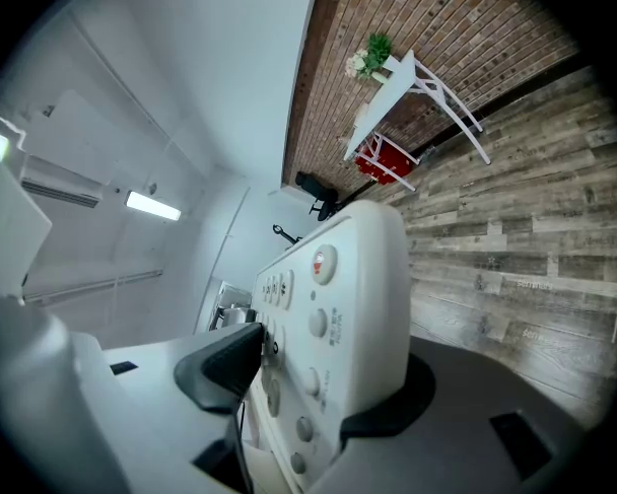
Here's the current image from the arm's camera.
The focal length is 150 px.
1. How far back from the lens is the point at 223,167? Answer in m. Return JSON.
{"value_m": 3.15}
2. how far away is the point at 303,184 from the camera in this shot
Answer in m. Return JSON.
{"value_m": 2.77}
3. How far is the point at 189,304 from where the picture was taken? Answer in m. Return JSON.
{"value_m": 2.83}
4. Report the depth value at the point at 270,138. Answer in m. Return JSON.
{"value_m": 1.79}
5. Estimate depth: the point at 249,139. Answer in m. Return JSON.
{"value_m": 1.92}
